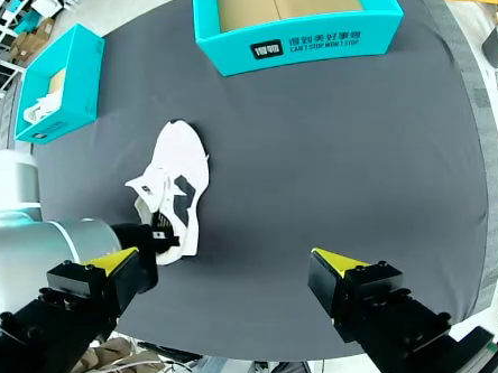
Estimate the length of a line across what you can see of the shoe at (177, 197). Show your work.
Physical size: about 22.6 cm
Edges: (156, 145), (197, 246)
Size in the image = sqrt((197 - 156)^2 + (246 - 145)^2) = 109 px
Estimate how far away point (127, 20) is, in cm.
171.2
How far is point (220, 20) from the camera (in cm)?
49.8
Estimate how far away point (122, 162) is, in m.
0.560
